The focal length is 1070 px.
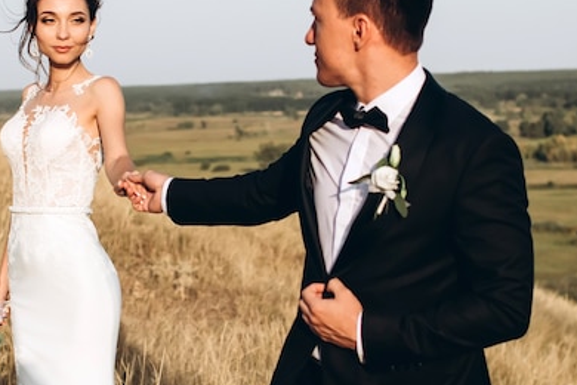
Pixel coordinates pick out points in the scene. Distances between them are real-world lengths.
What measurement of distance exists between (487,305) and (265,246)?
43.6 feet

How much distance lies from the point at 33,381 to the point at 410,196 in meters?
2.07

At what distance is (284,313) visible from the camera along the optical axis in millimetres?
10659

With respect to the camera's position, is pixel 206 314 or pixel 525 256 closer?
pixel 525 256

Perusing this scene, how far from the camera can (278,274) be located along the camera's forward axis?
1431cm

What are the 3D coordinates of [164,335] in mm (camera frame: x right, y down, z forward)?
(-945, 1092, 8227)

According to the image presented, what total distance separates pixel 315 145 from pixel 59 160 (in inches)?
55.3

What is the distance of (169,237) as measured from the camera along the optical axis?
12.4 metres

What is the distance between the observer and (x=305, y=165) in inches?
140

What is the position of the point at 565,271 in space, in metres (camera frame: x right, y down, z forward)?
(19.28, 5.49, 74.78)

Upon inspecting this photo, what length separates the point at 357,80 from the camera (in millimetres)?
3488

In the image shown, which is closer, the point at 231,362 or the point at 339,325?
the point at 339,325

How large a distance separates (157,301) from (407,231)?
24.4 feet

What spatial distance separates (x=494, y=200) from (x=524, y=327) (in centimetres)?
39

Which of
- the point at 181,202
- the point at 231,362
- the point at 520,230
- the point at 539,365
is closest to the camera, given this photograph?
the point at 520,230

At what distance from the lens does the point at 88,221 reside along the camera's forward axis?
459cm

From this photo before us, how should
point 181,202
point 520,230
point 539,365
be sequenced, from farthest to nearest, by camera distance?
point 539,365, point 181,202, point 520,230

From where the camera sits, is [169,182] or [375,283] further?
[169,182]

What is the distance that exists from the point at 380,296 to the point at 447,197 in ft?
1.22

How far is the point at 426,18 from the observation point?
344cm

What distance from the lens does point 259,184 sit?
3989 mm

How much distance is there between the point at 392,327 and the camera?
3.20 meters

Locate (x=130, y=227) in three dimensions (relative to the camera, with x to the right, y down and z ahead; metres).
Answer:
(-1.81, 0.40, 12.33)
